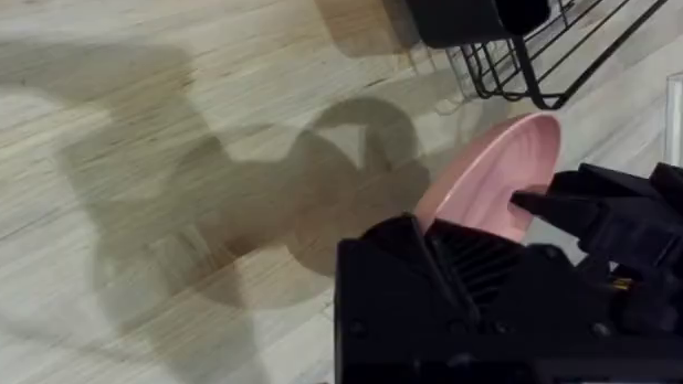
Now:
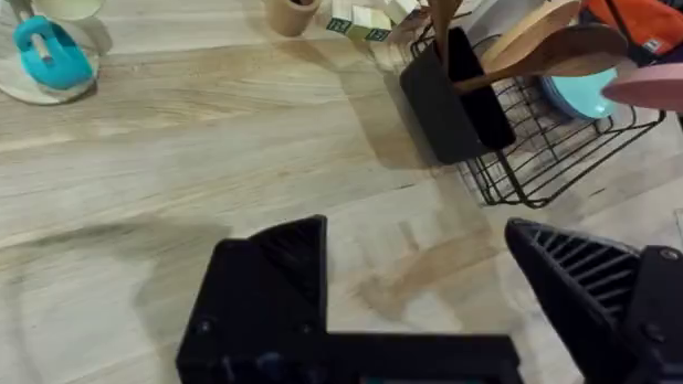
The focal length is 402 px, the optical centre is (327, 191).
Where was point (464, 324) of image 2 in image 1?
hidden
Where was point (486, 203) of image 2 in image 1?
[478, 95]
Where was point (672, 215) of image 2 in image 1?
[664, 83]
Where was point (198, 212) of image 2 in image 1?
[44, 168]
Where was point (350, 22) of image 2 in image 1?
out of view
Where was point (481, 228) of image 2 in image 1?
[467, 129]
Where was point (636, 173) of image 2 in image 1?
[641, 34]
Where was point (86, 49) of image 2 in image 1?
out of view
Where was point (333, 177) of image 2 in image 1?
[268, 79]
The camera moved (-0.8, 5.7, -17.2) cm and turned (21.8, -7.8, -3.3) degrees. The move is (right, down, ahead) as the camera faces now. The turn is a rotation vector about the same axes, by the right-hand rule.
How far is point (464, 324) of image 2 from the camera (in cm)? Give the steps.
Match in image 1: hidden, so can't triangulate
Depth by eye ≈ 55.9 cm
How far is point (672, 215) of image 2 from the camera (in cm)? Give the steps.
Match in image 1: (664, 83)
Lens distortion: small
Without the rotation = (664, 83) rotated by (-21.8, 7.8, 3.3) degrees = (763, 258)
Shift in x = 763 - 672 = 91 px
Pixels from centre = 763 - 327 = 436 px
Depth = (focal length × move right - pixels from centre × move ahead) / shift = (402 × (-0.8) - 436 × (-17.2)) / 91 = (-321.6 - (-7499.2)) / 91 = 7177.6 / 91 = 78.9 cm
